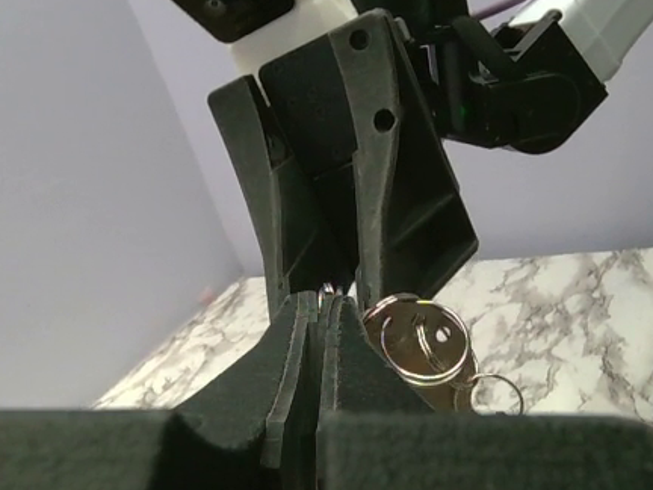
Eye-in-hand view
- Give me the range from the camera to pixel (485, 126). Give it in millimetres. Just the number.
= 312
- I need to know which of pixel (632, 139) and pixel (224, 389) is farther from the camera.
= pixel (632, 139)
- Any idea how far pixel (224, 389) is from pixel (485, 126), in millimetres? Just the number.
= 260
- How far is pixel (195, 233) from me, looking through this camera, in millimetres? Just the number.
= 1047
